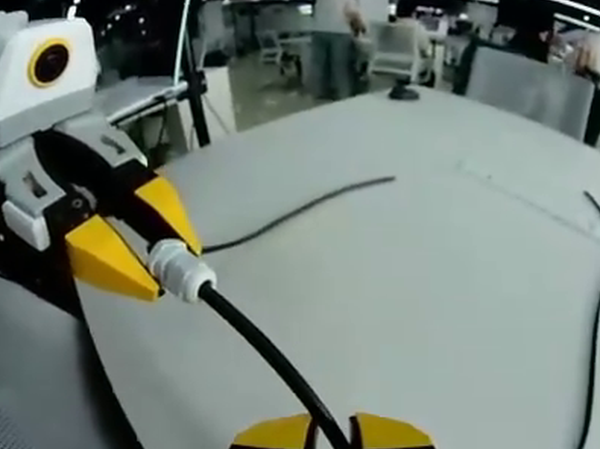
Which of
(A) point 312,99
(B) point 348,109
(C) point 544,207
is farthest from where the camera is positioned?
(A) point 312,99

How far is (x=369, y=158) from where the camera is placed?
554 millimetres

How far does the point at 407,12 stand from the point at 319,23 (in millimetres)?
901

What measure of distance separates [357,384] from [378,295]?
3.92 inches

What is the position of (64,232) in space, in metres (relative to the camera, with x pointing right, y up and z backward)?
(-0.106, 0.000, -0.117)

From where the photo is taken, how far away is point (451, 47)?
294.6 centimetres

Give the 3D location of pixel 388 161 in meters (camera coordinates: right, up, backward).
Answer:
(0.152, 0.112, -0.541)

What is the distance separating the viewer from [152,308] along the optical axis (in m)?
0.310

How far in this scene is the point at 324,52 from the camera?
3107 mm

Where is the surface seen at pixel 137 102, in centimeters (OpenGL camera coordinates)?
(-31.1, 24.0, -52.9)

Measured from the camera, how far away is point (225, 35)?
4.529 m

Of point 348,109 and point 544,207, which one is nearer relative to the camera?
point 544,207

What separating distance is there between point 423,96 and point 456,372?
96.2cm

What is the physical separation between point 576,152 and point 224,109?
1.823 meters

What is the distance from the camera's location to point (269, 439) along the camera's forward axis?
7.7 cm

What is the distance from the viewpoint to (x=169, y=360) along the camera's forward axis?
0.257 m

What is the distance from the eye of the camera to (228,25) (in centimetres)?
448.0

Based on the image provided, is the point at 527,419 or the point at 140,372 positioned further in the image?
the point at 140,372

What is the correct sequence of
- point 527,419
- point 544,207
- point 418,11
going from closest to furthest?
point 527,419 → point 544,207 → point 418,11

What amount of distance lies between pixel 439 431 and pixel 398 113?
0.766 meters

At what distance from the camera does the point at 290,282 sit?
326mm

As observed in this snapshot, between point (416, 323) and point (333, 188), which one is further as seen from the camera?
point (333, 188)

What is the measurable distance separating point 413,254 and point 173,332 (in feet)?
0.883
